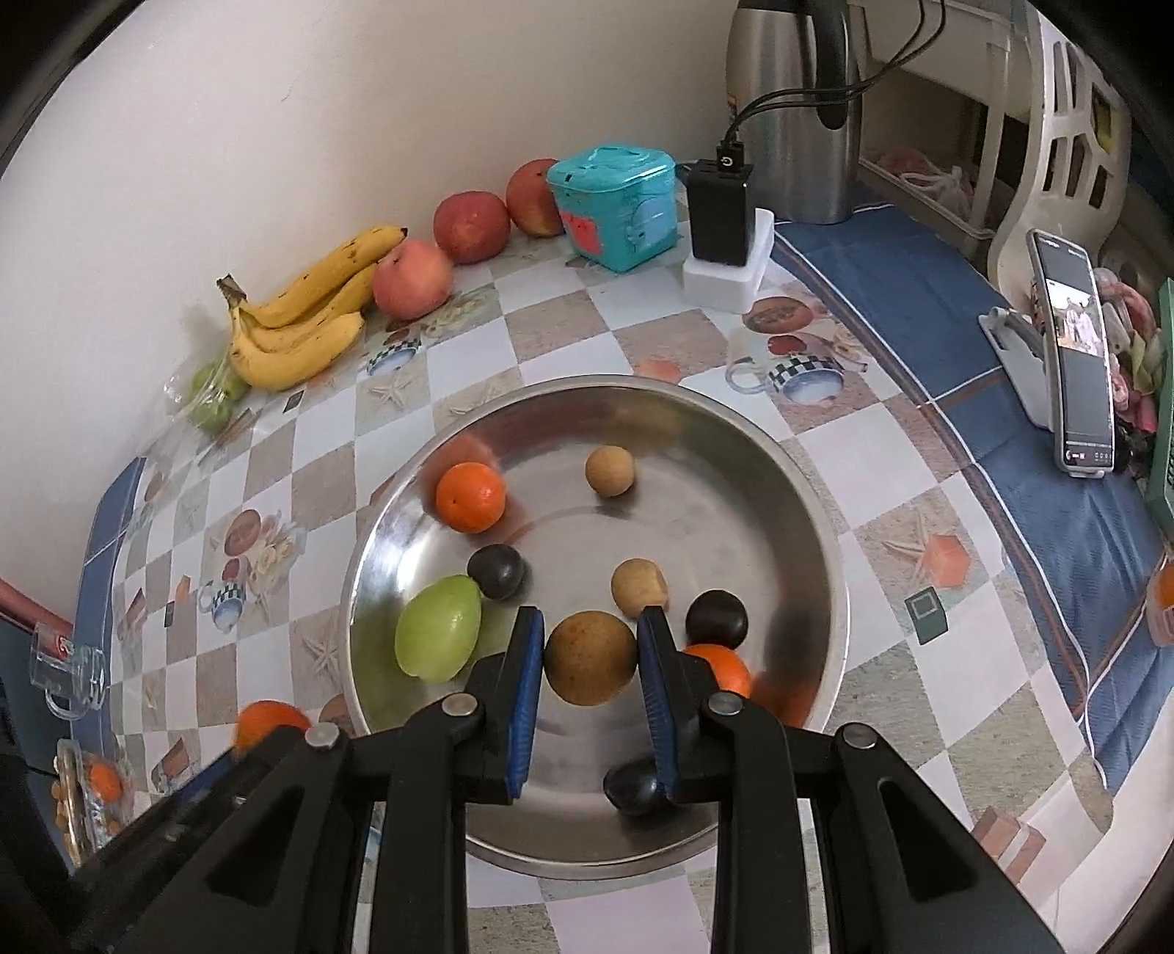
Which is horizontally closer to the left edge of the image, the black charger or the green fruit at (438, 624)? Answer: the green fruit
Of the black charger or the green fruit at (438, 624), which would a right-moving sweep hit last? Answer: the black charger
